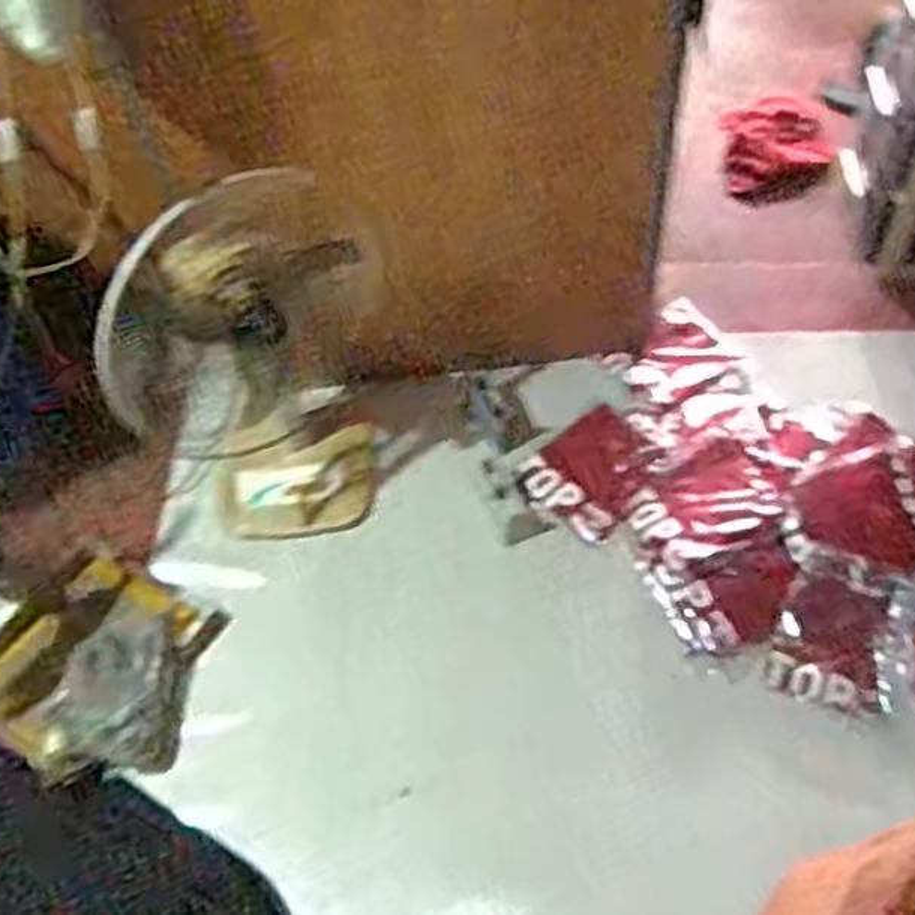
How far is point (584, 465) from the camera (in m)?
1.734
